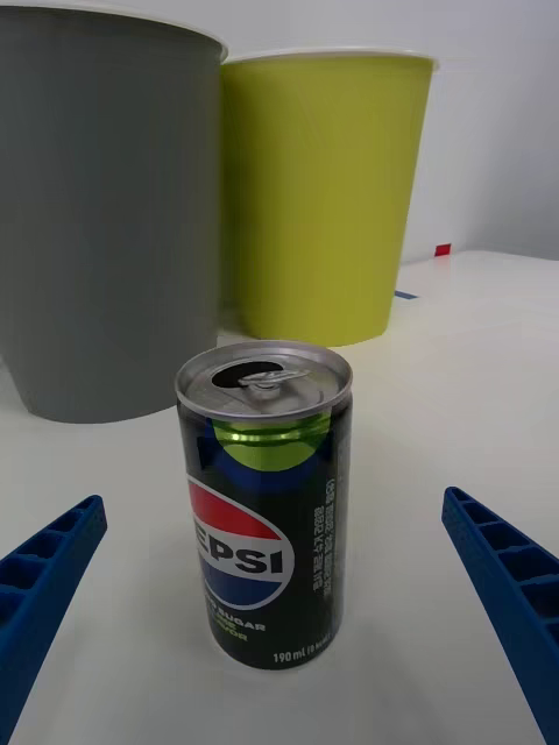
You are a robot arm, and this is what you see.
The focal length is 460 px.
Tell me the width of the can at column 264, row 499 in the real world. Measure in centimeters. 4.8 centimeters, roughly.
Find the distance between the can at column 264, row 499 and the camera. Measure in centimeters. About 12.4 centimeters.
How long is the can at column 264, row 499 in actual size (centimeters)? Best guess, 11.3 centimeters.
